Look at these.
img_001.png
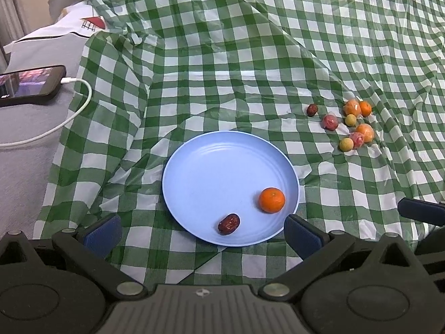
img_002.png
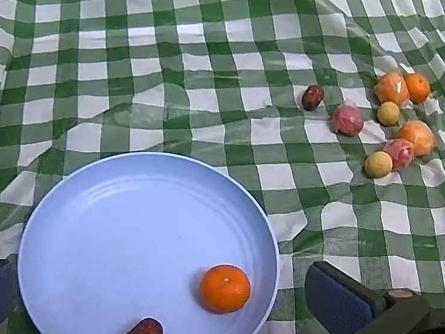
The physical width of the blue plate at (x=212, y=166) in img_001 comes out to 0.20 metres.
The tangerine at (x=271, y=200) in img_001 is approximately 0.04 metres in width.
